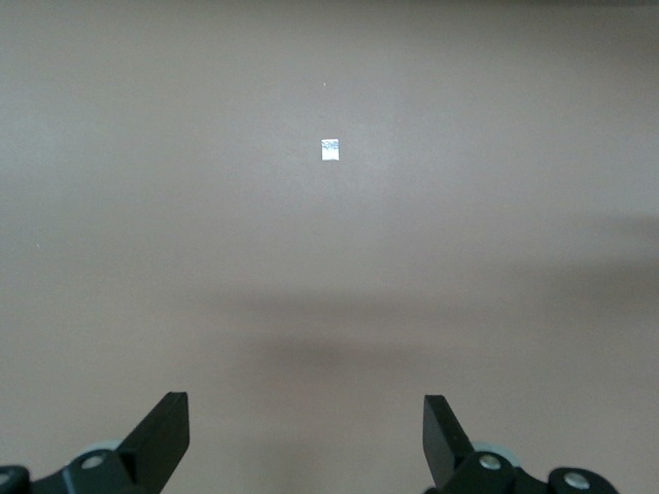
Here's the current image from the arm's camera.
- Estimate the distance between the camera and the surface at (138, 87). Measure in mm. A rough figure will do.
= 580
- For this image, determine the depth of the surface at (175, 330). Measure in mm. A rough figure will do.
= 620
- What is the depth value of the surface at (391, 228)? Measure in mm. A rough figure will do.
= 588
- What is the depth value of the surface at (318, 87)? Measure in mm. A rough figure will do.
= 569
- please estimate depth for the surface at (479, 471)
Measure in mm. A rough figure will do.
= 100
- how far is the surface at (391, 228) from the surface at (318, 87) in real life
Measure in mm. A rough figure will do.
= 228
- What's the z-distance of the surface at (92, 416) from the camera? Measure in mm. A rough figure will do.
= 642
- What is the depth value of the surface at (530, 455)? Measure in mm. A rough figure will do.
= 617
